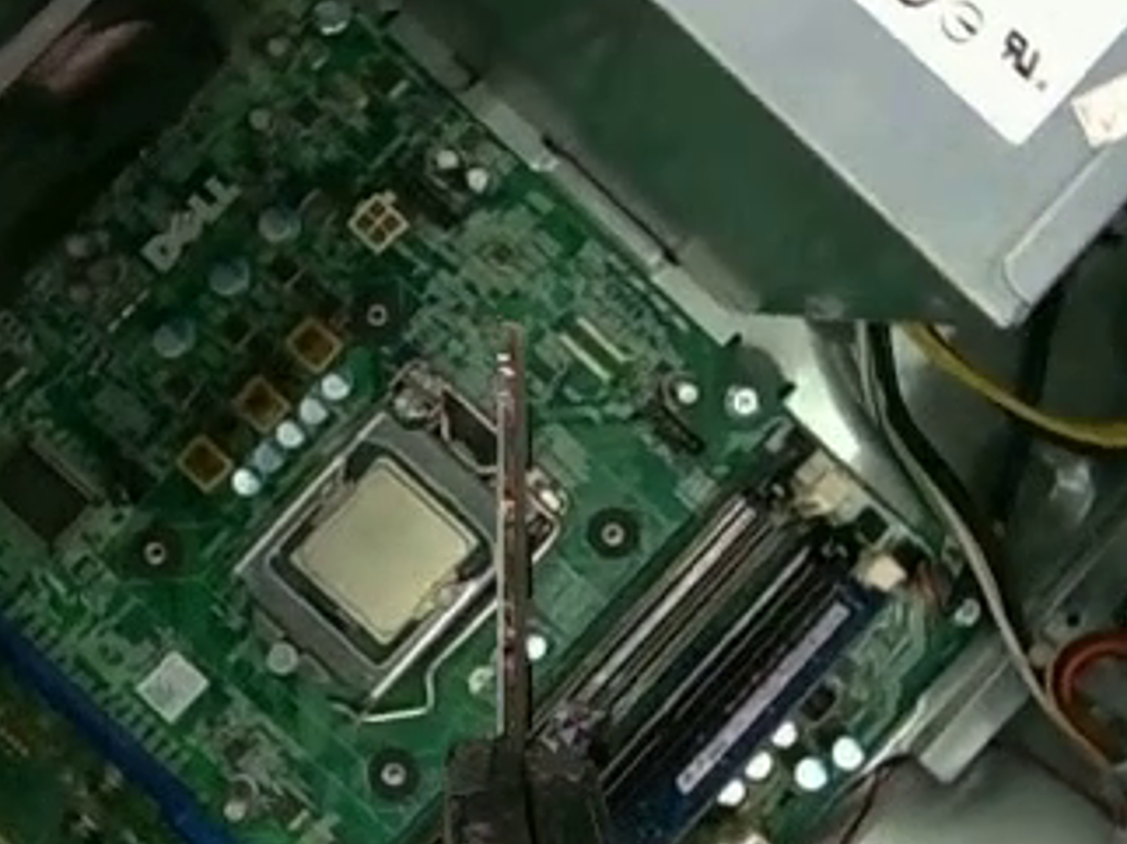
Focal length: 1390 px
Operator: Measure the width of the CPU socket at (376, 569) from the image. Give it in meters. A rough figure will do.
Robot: around 0.06 m
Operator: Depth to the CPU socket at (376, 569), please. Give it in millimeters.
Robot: around 317 mm
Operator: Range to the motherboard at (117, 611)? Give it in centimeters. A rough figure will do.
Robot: around 32 cm
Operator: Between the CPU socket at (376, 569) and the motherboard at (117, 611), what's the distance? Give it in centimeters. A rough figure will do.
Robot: around 6 cm
